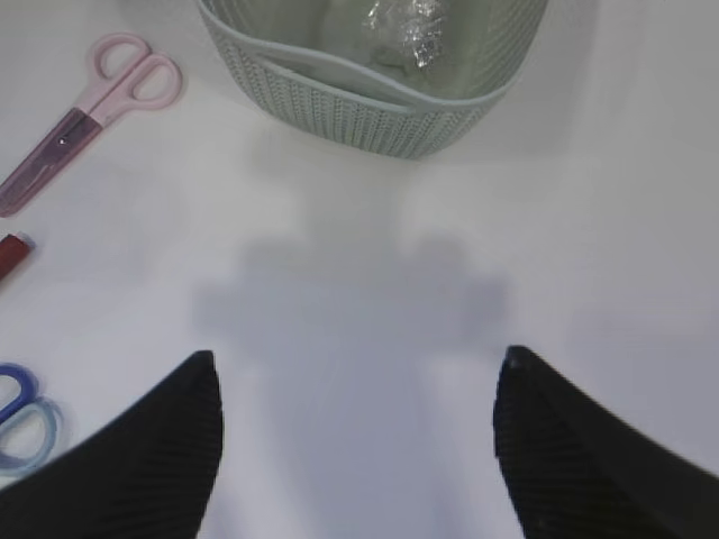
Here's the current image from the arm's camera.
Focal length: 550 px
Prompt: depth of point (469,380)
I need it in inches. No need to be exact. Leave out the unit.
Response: 11

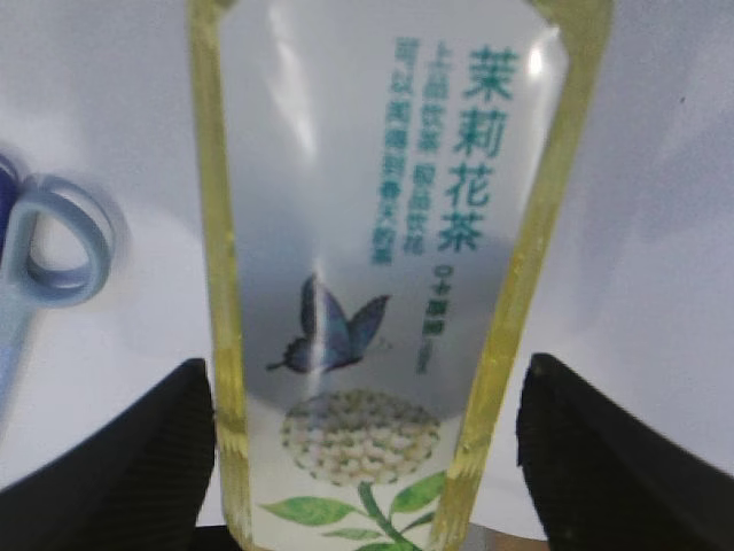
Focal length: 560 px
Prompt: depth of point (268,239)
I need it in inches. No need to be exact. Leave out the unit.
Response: 3

